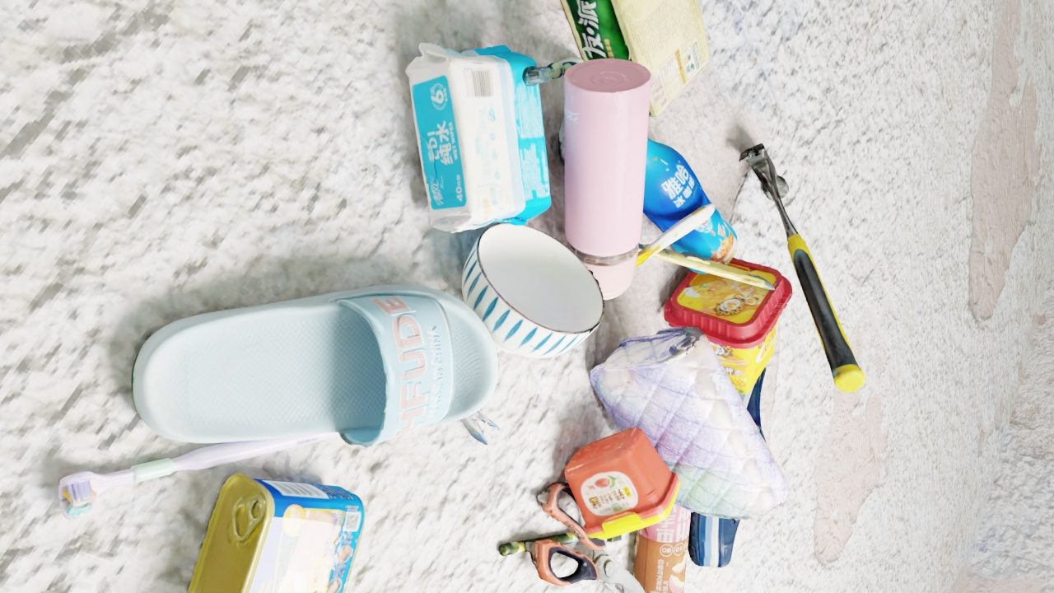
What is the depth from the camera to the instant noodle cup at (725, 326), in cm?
84.7
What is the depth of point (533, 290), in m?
0.574
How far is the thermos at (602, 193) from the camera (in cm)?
62.9
